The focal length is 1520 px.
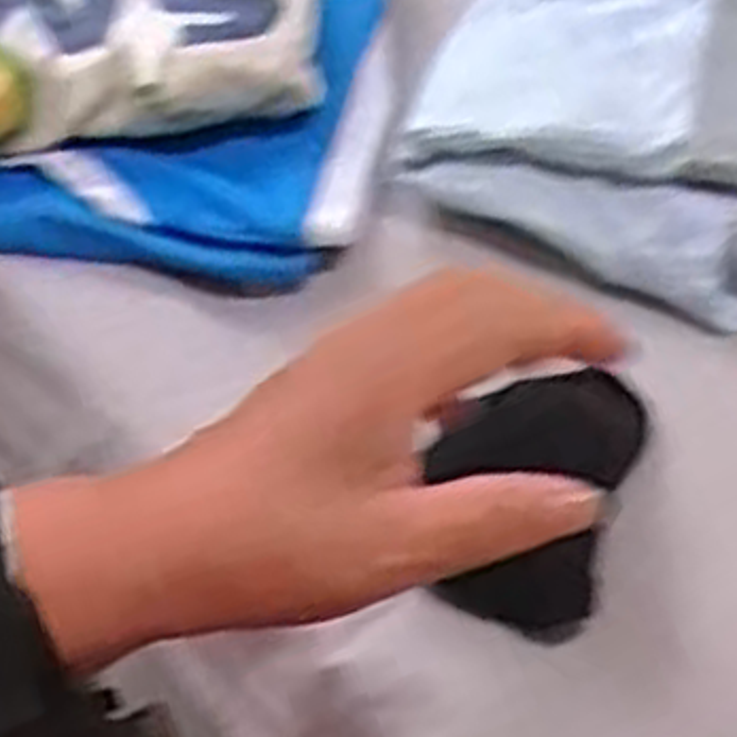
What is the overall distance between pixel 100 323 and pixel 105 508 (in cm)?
21.3

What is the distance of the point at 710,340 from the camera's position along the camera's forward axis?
1.860 ft

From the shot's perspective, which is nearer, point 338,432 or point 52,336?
point 338,432

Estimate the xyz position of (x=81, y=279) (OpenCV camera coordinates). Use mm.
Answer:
(-109, -33, 581)

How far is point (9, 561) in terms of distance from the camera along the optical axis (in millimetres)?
358

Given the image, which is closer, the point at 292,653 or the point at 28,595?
the point at 28,595

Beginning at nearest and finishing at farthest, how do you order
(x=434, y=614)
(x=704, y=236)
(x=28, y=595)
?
(x=28, y=595) → (x=434, y=614) → (x=704, y=236)

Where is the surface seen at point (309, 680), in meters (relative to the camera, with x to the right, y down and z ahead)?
(-0.019, 0.100, 0.480)

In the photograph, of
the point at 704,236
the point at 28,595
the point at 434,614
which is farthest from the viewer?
the point at 704,236

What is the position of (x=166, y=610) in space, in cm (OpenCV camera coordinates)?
(-4.9, 5.9, 36.8)

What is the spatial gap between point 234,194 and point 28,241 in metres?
0.081

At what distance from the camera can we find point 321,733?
47.8 centimetres

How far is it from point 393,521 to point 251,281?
242 mm

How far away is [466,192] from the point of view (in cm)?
58.4

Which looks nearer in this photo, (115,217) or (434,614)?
(434,614)

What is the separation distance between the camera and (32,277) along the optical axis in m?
0.580

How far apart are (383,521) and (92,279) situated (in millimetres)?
252

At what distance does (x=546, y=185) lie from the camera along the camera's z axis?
1.900ft

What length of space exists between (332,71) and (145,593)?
12.50 inches

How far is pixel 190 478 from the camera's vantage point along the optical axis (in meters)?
0.375

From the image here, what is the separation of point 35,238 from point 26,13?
0.089m

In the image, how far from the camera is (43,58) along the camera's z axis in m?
0.592

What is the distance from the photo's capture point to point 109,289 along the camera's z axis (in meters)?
0.582
